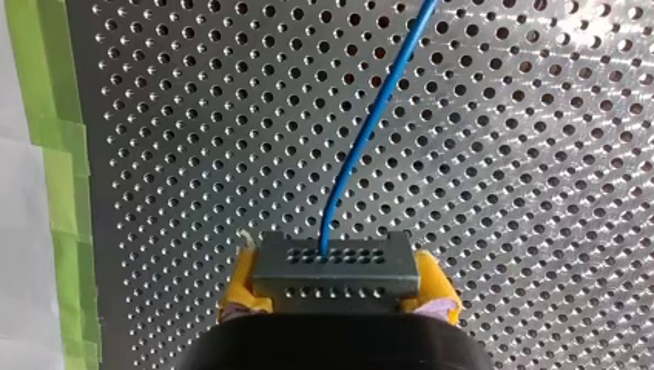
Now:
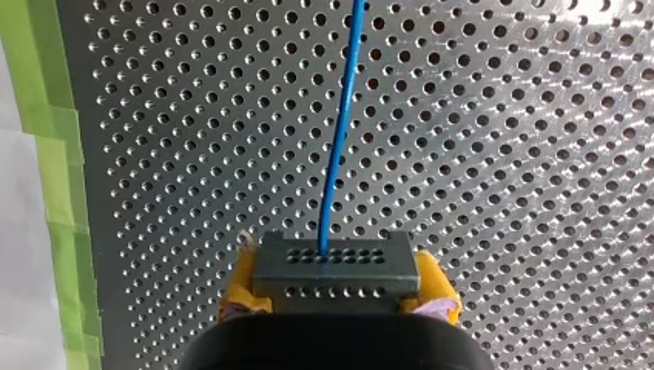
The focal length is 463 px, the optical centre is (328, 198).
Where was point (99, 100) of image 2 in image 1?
[107, 116]
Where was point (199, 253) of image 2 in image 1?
[199, 265]
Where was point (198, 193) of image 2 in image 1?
[200, 207]
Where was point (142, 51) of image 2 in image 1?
[150, 71]
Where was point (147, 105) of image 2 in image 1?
[153, 122]
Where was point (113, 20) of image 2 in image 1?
[123, 40]
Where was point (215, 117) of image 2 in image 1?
[219, 136]
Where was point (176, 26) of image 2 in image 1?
[184, 48]
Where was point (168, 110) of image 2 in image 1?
[174, 127]
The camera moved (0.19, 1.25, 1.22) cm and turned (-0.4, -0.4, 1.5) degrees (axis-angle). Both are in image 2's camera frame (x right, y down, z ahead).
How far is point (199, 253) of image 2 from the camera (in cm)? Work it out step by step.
Same point in image 1: (199, 265)
Lens distortion: small
With the camera's turn undone = (199, 265) rotated by (0.4, 0.4, -1.5) degrees = (204, 265)
Shift in y = 265 - 253 = 12 px
Pixels from centre = 265 - 198 = 67 px
Depth = (focal length * move down - pixels from centre * move ahead) / shift = (463 * 1.25 - 67 * 1.22) / 12 = (578.75 - 81.74) / 12 = 497.01 / 12 = 41.4 cm
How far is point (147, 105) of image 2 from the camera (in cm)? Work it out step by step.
Same point in image 1: (153, 122)
Lens distortion: small
With the camera's turn undone = (153, 122) rotated by (0.4, 0.4, -1.5) degrees = (155, 123)
Shift in y = 123 - 105 = 18 px
Pixels from centre = 123 - 198 = -75 px
Depth = (focal length * move down - pixels from centre * move ahead) / shift = (463 * 1.25 - (-75) * 1.22) / 18 = (578.75 - (-91.5)) / 18 = 670.25 / 18 = 37.2 cm
